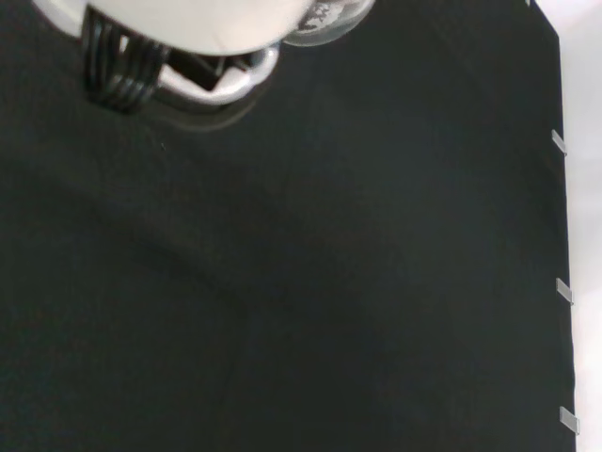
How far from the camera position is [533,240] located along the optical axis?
2.376 feet

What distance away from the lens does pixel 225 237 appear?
379mm

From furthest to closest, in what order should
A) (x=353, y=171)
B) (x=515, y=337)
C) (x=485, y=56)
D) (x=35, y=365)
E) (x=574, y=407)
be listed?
(x=485, y=56) → (x=574, y=407) → (x=515, y=337) → (x=353, y=171) → (x=35, y=365)

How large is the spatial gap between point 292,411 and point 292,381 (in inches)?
0.76

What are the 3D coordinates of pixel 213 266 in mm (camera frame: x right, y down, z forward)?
(-57, 26, 367)

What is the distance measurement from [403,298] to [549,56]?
639 mm

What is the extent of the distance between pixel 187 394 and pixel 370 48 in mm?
381

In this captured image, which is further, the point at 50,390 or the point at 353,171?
the point at 353,171

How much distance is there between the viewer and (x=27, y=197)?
296 millimetres

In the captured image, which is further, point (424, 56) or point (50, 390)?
point (424, 56)

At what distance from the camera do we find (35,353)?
280 millimetres

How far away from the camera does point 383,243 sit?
1.645 feet

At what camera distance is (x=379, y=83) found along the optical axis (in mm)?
562

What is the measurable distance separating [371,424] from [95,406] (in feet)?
0.711

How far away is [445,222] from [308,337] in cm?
23.8

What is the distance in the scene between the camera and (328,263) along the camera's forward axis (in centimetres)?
44.5

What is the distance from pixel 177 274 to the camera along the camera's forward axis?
13.66 inches

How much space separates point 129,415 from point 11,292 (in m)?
0.087

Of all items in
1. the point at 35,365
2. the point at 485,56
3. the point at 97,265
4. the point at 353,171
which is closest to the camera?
the point at 35,365

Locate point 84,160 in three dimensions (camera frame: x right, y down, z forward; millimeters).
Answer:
(-122, -37, 323)

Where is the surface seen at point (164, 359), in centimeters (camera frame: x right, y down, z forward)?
(-7.9, 7.5, 32.7)

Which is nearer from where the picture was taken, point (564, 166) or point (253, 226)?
point (253, 226)

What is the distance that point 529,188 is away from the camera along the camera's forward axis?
2.470ft
